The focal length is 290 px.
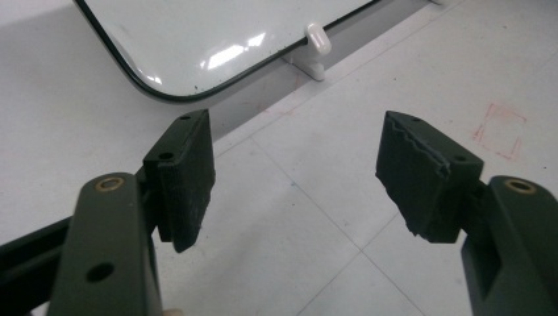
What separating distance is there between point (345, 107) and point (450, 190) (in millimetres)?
127

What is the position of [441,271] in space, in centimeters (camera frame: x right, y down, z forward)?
(8.0, 5.6, 13.9)

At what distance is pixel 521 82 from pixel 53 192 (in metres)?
0.326

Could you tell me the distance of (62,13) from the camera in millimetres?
243

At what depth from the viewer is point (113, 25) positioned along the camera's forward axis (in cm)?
13.5

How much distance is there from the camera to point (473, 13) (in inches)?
10.57

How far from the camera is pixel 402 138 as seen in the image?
0.095 metres

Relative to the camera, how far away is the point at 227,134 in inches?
7.09

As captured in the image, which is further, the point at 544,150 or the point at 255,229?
the point at 544,150

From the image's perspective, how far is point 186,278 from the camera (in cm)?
13.3

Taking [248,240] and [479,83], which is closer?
[248,240]

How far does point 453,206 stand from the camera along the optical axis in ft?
0.260

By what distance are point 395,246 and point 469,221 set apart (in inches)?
2.95

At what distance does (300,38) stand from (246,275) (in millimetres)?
145

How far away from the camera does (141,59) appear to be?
14.1 cm

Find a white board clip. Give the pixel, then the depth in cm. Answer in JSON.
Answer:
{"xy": [317, 40], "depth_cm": 18.4}

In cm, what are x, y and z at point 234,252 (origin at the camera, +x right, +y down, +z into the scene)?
(-2.2, 4.6, 14.1)

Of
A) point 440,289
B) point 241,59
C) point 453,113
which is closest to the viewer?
point 440,289
